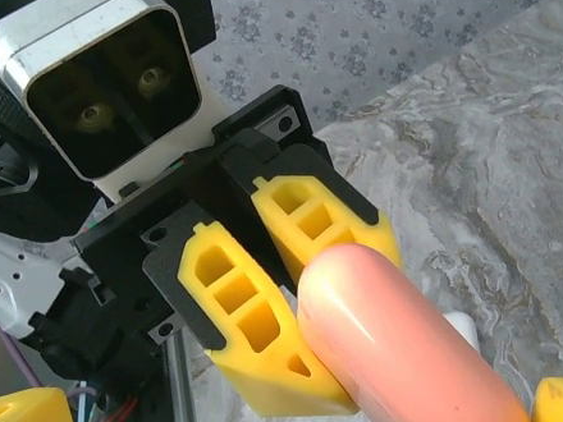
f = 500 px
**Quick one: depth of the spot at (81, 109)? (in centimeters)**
12.3 cm

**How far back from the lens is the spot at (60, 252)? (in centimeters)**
76.4 cm

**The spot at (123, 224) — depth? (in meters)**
0.160 m

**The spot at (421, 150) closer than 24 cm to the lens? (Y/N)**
N

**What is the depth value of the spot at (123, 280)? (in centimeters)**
17.0 cm

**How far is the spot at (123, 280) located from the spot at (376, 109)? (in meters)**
0.575 m

